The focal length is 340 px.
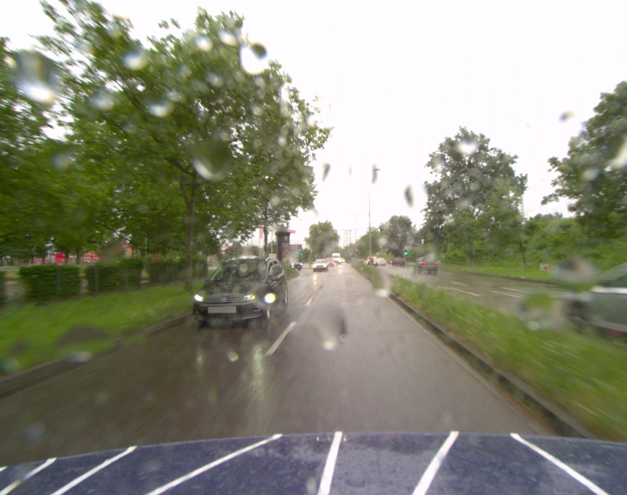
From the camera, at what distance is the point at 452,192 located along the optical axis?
160ft

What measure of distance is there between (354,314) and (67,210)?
14.7 metres

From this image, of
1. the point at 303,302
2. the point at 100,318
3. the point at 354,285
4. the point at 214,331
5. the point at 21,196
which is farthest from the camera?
the point at 354,285

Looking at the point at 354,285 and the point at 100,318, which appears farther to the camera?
the point at 354,285

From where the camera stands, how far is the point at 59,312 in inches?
436

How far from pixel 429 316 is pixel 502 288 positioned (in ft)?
40.3

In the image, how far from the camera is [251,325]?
8.37 meters

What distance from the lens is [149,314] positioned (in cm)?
932

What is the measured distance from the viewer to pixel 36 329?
336 inches

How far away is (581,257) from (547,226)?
20545mm

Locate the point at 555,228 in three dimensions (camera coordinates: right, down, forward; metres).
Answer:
(30.45, -2.36, 40.81)

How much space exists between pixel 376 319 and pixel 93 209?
18100 mm

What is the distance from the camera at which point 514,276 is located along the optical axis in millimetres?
25320

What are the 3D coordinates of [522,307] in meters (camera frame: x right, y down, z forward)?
(6.78, 1.95, 10.53)

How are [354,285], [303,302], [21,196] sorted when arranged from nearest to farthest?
[303,302] < [21,196] < [354,285]

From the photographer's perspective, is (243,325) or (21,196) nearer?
(243,325)

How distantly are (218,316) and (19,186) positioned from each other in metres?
14.8

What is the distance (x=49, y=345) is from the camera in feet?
20.5

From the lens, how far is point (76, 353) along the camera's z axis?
6.12 m

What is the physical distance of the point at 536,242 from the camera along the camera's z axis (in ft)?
133

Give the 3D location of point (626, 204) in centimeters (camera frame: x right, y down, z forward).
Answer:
(1559, -214, 1598)

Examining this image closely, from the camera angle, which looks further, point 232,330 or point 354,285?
point 354,285

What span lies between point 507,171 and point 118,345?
53.4m
